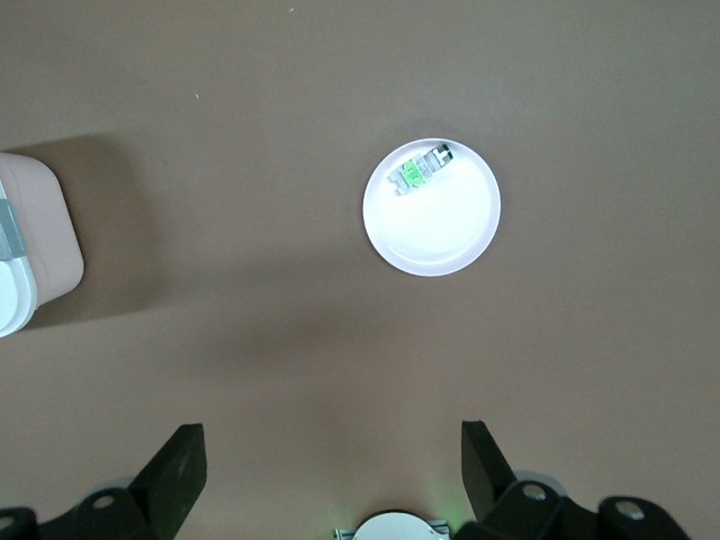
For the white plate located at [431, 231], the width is 183 mm.
